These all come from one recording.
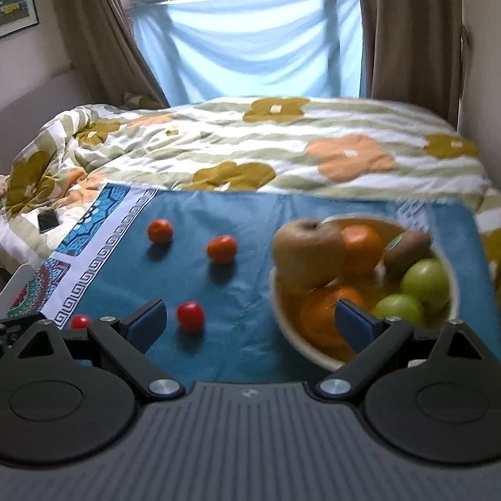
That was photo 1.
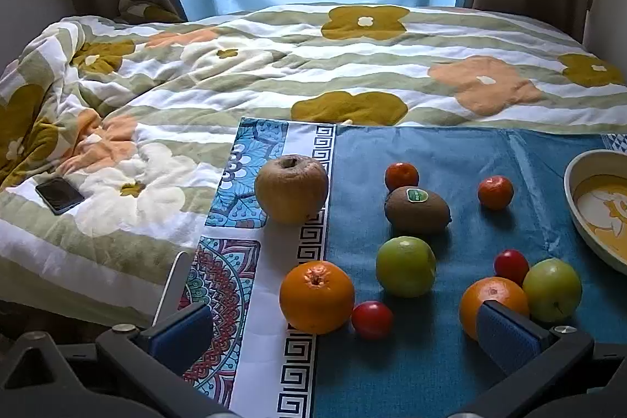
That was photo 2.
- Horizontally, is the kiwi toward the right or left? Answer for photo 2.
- Right.
